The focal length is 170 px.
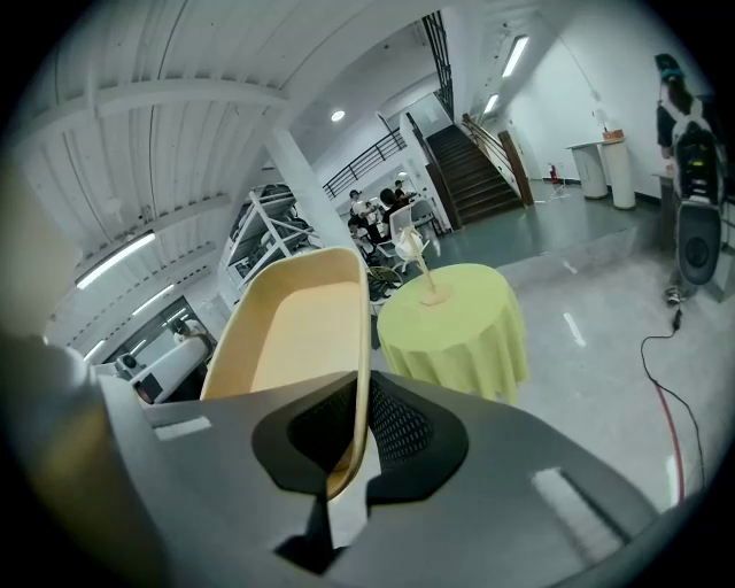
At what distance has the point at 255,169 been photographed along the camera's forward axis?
1.87 meters

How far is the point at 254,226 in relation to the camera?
1806mm

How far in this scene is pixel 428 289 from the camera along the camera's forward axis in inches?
32.47

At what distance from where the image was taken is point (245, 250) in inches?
97.42

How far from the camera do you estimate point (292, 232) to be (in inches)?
67.68

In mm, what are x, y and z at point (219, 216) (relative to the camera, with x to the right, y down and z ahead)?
(-2742, -1361, 2468)

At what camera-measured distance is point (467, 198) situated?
115.02 inches

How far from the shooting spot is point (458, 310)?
0.60m

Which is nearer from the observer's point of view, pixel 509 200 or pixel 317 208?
pixel 317 208

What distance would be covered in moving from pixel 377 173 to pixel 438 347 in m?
7.49

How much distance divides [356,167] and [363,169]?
338mm

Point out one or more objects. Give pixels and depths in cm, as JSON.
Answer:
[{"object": "green table", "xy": [454, 323], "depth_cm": 56.2}]

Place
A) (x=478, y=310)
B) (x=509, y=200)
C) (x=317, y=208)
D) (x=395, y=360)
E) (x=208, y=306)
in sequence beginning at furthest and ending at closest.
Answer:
(x=208, y=306) > (x=509, y=200) > (x=317, y=208) > (x=395, y=360) > (x=478, y=310)

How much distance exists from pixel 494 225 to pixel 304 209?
8.575 ft

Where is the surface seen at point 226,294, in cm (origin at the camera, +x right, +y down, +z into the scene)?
(-497.2, 14.5, 508.1)

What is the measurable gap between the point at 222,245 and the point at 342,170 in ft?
18.83

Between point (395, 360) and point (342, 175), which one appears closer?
point (395, 360)

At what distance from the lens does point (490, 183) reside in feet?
8.74
